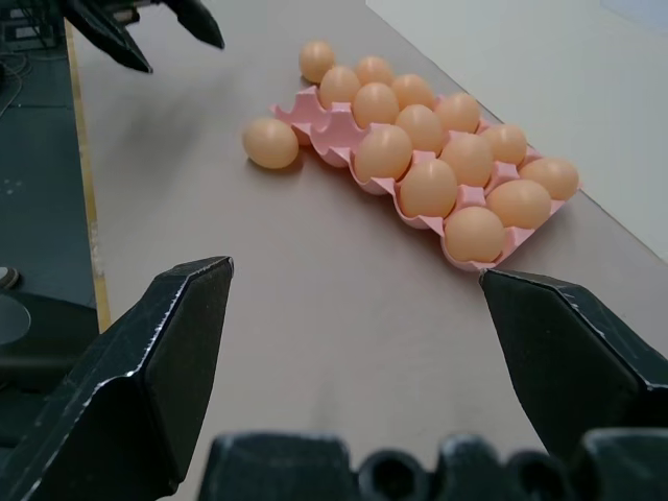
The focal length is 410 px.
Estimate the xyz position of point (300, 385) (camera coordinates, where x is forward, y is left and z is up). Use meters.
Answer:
(0.219, 0.016, -0.073)

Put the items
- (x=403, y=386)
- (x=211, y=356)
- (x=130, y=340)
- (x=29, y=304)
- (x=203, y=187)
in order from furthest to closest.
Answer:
(x=29, y=304) > (x=203, y=187) > (x=403, y=386) > (x=211, y=356) > (x=130, y=340)

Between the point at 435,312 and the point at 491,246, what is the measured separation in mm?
54

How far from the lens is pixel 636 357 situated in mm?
60

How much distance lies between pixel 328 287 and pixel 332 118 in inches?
6.09

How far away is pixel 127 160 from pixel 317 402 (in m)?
0.257

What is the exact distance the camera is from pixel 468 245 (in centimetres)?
25.6

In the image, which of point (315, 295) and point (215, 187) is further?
point (215, 187)

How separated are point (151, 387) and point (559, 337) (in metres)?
0.067

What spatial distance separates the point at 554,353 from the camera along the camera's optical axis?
0.073 metres

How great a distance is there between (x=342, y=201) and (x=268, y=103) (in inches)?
6.07

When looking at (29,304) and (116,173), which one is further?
(29,304)

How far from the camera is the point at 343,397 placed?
0.216 m

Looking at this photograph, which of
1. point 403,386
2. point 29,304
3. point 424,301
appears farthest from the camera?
point 29,304

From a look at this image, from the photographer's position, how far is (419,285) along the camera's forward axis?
10.62 inches

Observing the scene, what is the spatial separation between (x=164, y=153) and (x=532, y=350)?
1.109 ft

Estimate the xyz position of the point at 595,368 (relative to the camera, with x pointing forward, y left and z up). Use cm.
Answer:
(6.4, -4.2, -1.9)

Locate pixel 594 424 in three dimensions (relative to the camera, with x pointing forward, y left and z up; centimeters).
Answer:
(6.4, -4.2, -2.8)

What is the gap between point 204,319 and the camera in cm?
7.9

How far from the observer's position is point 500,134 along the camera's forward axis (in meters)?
0.315

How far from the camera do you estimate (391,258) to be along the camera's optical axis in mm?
285

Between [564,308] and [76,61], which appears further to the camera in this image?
[76,61]

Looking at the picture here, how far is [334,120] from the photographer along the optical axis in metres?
0.342
